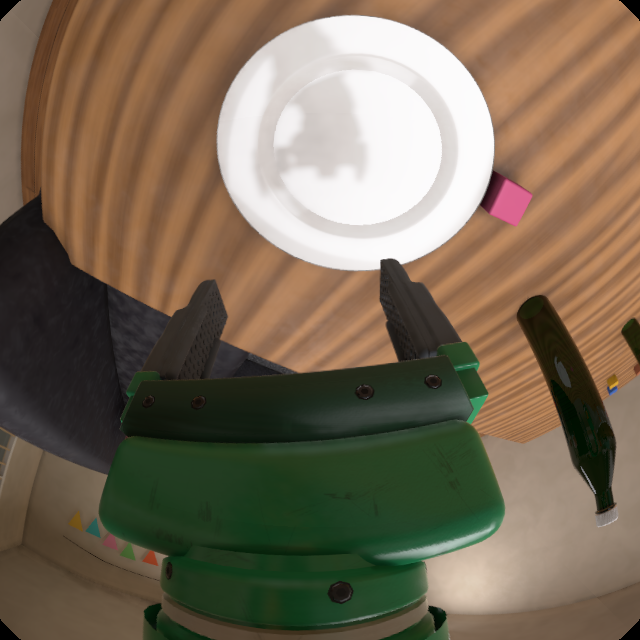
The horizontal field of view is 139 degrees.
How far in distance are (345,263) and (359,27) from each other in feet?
0.783

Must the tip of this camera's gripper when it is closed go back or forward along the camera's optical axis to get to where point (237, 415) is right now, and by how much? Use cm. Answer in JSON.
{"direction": "back", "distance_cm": 9.3}

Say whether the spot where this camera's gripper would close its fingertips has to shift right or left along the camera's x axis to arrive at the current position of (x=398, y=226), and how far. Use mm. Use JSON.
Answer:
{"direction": "right", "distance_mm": 93}

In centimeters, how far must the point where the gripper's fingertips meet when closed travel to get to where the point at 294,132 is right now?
15.6

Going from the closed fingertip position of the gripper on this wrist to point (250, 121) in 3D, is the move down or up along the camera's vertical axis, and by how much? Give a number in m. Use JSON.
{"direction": "up", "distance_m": 0.154}

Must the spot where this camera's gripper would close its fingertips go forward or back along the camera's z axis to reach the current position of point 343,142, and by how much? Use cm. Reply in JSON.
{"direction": "forward", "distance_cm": 4.8}

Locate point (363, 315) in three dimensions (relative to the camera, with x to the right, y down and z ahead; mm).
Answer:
(61, -6, 366)

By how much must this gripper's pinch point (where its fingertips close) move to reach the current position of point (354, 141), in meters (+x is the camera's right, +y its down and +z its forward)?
(0.043, -0.142, 0.047)

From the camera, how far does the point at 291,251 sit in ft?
0.906

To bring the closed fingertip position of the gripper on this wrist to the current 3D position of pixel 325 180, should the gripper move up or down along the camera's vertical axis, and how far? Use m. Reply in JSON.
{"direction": "up", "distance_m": 0.115}

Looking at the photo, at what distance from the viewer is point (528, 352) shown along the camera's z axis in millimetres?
413

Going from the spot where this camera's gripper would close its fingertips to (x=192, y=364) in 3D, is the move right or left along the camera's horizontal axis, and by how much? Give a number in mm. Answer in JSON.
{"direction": "left", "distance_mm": 45}

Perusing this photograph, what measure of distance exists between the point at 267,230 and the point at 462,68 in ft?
0.812

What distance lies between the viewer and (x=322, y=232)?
262 millimetres

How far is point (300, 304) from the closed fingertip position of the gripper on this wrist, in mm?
206

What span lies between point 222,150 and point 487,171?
250mm

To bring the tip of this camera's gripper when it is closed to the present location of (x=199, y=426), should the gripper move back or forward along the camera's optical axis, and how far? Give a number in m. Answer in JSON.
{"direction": "back", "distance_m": 0.095}

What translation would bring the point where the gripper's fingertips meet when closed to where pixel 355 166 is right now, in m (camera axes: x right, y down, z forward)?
(0.045, -0.125, 0.064)

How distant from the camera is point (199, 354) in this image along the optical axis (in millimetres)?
115

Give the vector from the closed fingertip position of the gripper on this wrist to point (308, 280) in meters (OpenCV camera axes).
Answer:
(-0.002, -0.031, 0.174)
